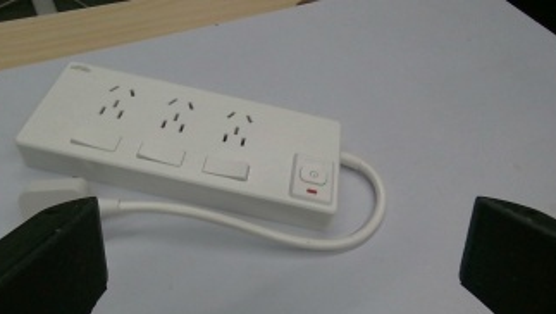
Question: To shift a digital zoom from framing the white power strip to framing the switch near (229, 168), which horizontal direction must the view pan in the image, right or left?
Answer: Right.

Question: If a caption for this image read 'the white power strip is on the left, the switch is on the right', would the caption contain an error?
Answer: No.

